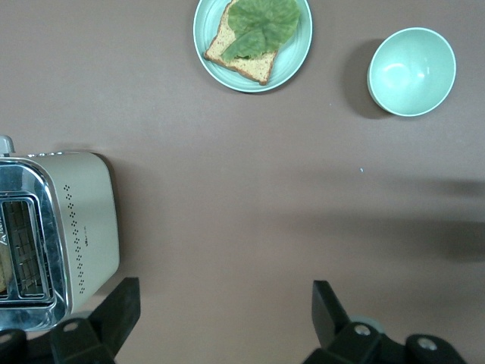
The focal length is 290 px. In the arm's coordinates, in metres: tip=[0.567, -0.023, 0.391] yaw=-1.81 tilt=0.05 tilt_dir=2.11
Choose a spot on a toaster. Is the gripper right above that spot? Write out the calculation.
Toaster: at (79, 228)
Spot straight below the gripper: (246, 193)
Offset right in the image ≈ -0.246 m
Offset up in the image ≈ -0.030 m
Image right, in the arm's axes = (cos(yaw), sin(yaw)) = (cos(-1.81), sin(-1.81)) = (-0.237, -0.972)
Image up, in the arm's axes = (-sin(yaw), cos(yaw)) = (0.972, -0.237)
Move = offset right · image right + offset up · image up = -0.246 · (-0.237, -0.972) + (-0.030) · (0.972, -0.237) = (0.029, 0.246) m
Goal = tip + move = (0.567, -0.023) + (0.029, 0.246) = (0.596, 0.223) m
Distance to move = √(0.029² + 0.246²) = 0.248 m
Lined up (within 0.02 m)? 0.248 ≥ 0.02, so no
